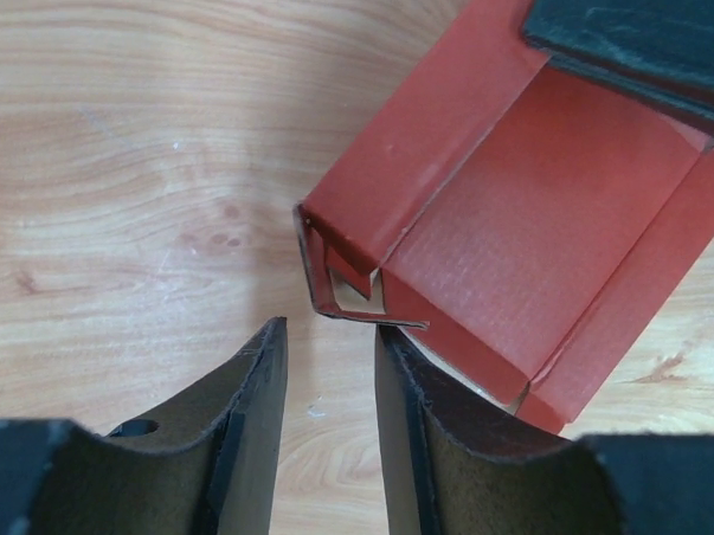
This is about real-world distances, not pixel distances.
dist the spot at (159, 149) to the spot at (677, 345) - 22.8 cm.
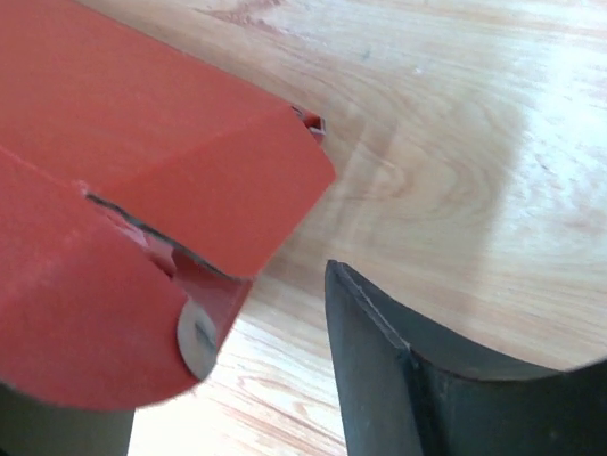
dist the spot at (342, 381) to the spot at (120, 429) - 5.6 cm.
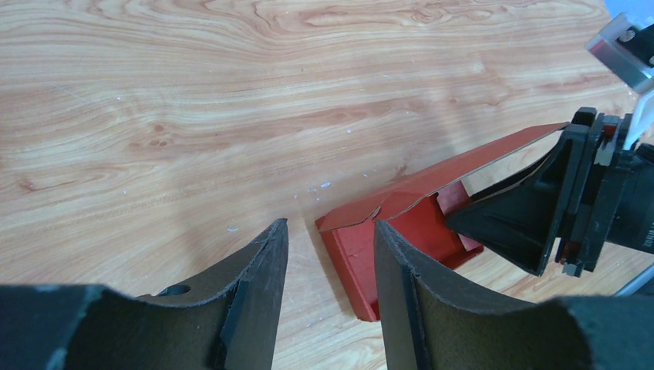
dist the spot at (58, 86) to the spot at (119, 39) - 5.1 cm.
